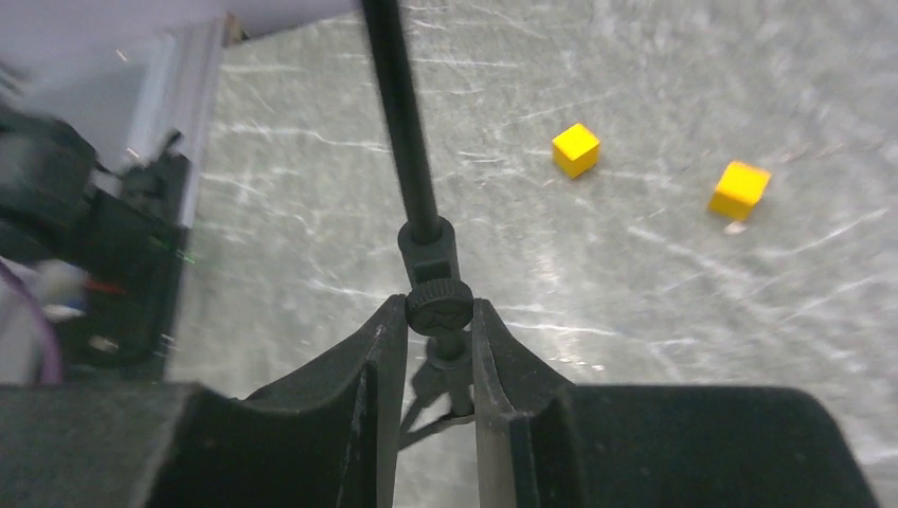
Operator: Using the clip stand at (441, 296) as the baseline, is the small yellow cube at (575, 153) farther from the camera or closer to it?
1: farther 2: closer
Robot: 1: farther
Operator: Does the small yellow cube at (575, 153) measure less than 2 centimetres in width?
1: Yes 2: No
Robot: 2: No
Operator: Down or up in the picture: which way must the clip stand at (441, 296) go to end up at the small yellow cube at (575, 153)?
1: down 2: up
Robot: 2: up
